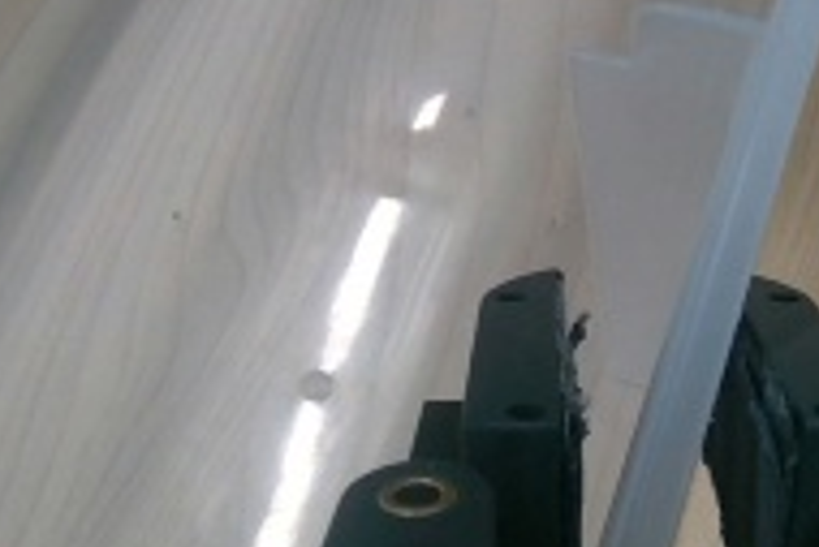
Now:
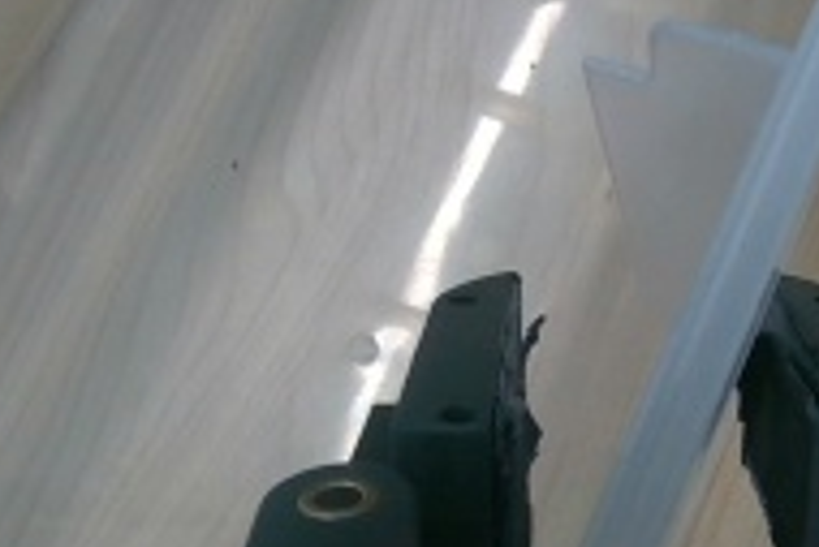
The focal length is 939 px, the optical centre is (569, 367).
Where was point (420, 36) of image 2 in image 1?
[356, 89]
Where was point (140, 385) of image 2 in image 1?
[83, 438]
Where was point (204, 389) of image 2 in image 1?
[153, 437]
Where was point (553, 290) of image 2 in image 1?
hidden
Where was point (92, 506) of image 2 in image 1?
out of view
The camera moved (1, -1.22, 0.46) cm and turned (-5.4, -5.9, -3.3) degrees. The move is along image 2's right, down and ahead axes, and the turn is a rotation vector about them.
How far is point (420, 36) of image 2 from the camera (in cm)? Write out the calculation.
In image 1: (356, 89)
Lens distortion: small
Without the rotation = (356, 89) rotated by (5.4, 5.9, 3.3) degrees = (469, -14)
Parallax in y = -14 - 36 = -50 px
Pixels from centre = -14 - 367 = -381 px
Depth = (focal length * move down - pixels from centre * move ahead) / parallax = (939 * (-1.22) - (-381) * 0.46) / (-50) = (-1145.58 - (-175.26)) / (-50) = -970.32 / (-50) = 19.4 cm
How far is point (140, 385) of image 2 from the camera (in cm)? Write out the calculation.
In image 1: (83, 438)
Lens distortion: small
Without the rotation = (83, 438) rotated by (5.4, 5.9, 3.3) degrees = (200, 324)
Parallax in y = 324 - 385 = -61 px
Pixels from centre = 324 - 367 = -43 px
Depth = (focal length * move down - pixels from centre * move ahead) / parallax = (939 * (-1.22) - (-43) * 0.46) / (-61) = (-1145.58 - (-19.78)) / (-61) = -1125.8 / (-61) = 18.5 cm
